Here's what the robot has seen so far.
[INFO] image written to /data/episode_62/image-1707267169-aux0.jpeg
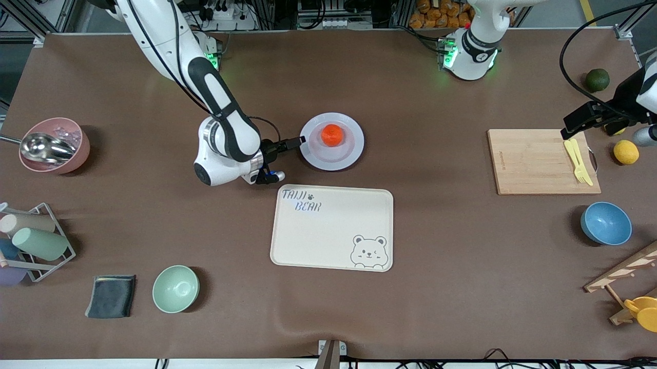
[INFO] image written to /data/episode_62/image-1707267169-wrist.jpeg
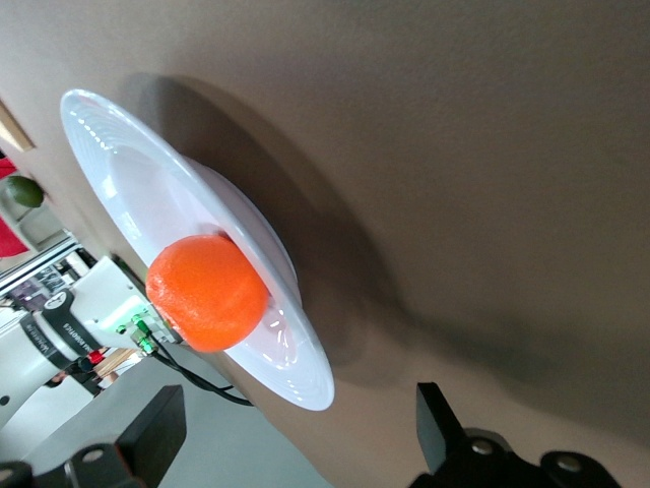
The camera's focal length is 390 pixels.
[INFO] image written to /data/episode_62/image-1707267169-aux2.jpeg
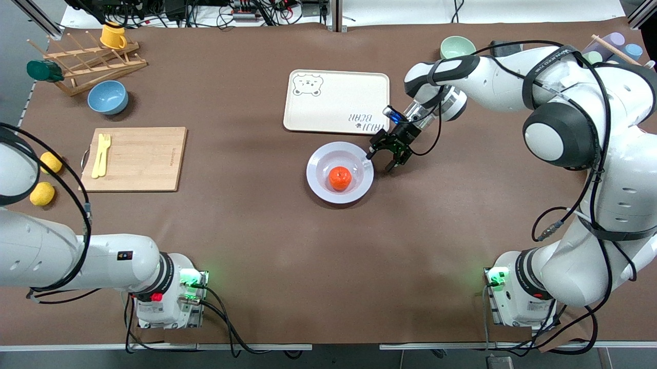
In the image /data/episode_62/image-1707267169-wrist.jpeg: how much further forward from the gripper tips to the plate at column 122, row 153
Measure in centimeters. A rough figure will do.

About 7 centimetres.

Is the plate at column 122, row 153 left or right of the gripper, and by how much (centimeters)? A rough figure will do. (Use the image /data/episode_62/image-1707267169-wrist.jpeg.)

Left: 10 centimetres.

